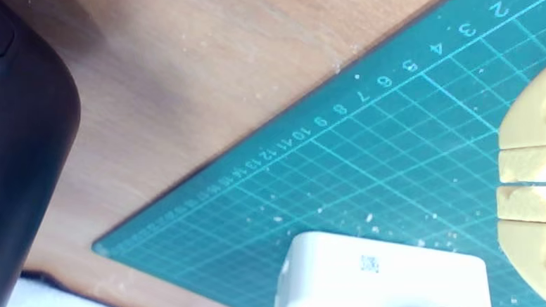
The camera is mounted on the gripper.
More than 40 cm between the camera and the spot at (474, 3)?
No.
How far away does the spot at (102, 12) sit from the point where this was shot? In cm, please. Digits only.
26.5
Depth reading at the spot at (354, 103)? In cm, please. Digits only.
29.4
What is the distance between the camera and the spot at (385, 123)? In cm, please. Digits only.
30.3
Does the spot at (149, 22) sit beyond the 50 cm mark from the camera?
No.
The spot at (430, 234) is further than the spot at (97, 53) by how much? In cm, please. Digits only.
10.1
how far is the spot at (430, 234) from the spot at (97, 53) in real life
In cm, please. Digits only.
26.2
